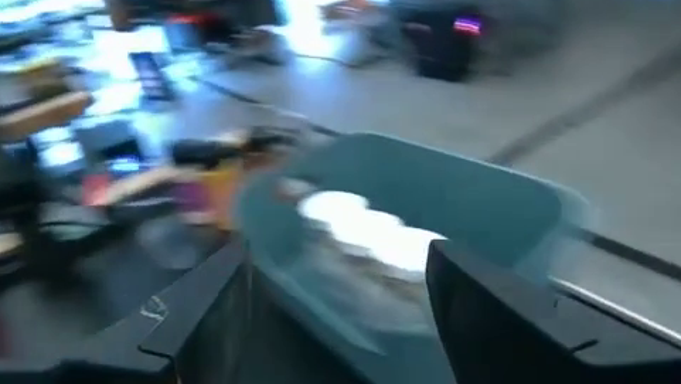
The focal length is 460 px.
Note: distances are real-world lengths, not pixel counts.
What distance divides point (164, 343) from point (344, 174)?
1.537ft

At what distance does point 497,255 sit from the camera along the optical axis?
1.349 feet

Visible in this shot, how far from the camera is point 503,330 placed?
77 millimetres

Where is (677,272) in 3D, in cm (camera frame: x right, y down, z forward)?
(105.4, 25.3, 151.7)

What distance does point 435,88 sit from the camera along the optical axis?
2949 millimetres

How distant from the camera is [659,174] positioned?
1.92 meters

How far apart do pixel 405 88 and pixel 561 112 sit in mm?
950

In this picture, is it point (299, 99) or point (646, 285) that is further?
point (299, 99)

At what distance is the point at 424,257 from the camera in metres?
0.32

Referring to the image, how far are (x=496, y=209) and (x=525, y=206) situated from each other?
1.29 inches

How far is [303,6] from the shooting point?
13.691 feet

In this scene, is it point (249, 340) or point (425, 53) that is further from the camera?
point (425, 53)

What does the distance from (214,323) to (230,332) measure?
0.01 m

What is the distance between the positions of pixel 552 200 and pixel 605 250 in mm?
1517

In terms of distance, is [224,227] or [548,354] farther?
[224,227]

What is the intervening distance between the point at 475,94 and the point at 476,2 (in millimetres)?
785

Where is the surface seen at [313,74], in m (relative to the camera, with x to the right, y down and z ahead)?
(-0.210, -0.898, 3.512)

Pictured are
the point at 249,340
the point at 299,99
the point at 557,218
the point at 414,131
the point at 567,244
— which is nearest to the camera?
the point at 567,244

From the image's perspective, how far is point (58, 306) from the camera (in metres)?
0.47

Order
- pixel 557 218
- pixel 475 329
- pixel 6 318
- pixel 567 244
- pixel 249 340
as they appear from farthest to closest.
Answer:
pixel 6 318 > pixel 249 340 > pixel 557 218 > pixel 567 244 > pixel 475 329

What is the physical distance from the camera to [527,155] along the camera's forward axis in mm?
2176

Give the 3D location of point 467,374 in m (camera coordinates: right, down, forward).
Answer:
(0.024, 0.035, 0.090)

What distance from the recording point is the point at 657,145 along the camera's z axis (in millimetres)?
2094
